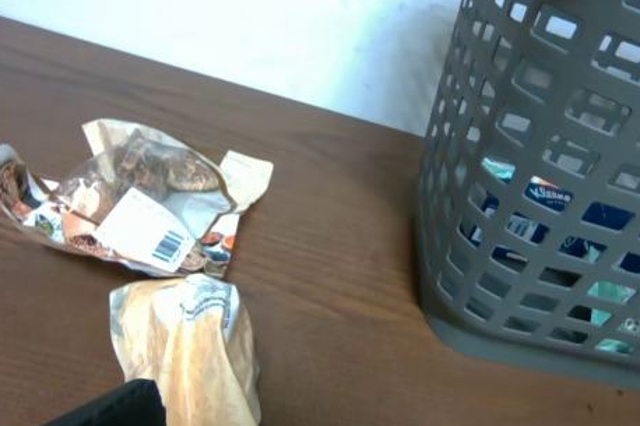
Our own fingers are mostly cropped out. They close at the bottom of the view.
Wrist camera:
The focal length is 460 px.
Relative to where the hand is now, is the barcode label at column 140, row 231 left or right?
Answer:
left
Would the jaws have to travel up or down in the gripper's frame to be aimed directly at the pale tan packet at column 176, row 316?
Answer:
down
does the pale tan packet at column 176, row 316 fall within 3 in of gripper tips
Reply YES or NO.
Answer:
NO.
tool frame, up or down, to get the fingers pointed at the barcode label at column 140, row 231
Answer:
down
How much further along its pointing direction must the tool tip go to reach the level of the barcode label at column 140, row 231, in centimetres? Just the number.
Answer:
17.7
